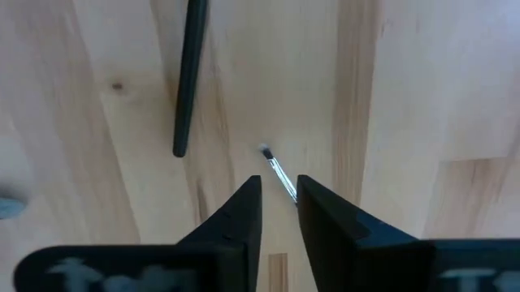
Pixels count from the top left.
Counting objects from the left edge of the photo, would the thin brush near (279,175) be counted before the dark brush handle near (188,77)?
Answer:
no
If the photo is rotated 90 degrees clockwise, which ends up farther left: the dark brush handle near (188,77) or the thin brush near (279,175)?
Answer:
the thin brush
